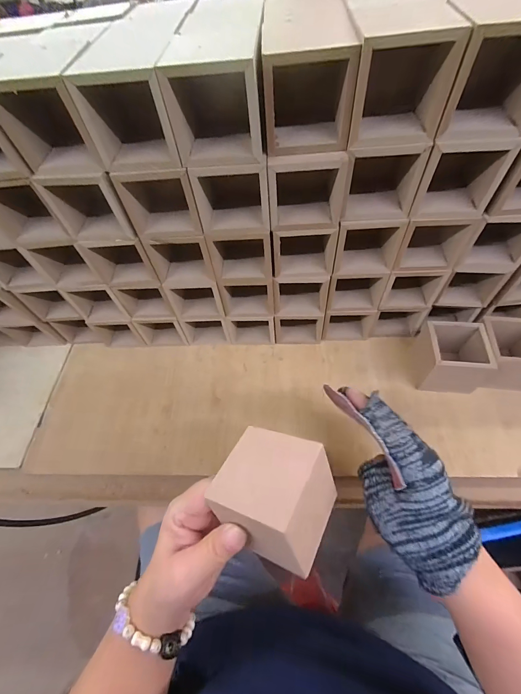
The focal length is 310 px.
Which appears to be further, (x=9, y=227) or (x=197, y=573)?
(x=9, y=227)

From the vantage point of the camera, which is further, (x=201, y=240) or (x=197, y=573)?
(x=201, y=240)

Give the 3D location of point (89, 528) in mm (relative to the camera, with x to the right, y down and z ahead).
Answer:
(-309, 327, 565)

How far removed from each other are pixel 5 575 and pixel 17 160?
26.14 inches

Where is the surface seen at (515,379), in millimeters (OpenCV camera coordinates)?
(294, 38, 361)

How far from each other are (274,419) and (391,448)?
167mm

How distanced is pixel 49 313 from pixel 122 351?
0.101m

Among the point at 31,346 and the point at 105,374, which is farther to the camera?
the point at 31,346

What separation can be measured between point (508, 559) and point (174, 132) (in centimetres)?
103.4

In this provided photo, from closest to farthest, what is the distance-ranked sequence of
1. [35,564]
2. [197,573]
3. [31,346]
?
[197,573] → [31,346] → [35,564]

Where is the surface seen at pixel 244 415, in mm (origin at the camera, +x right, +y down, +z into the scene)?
(-19, 83, 378)

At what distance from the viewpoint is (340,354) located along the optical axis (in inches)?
16.35

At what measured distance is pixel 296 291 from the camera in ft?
1.308

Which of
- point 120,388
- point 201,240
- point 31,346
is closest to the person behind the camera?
point 201,240

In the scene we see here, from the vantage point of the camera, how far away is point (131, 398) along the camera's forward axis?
0.405 meters

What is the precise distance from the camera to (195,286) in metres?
0.353

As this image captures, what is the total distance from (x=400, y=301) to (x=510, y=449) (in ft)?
0.643

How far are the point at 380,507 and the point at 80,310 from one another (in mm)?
388

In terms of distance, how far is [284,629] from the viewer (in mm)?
338

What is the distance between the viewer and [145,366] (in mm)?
432

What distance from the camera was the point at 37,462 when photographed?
0.363 metres

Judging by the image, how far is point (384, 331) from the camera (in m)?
0.431

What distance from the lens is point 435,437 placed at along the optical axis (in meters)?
0.349
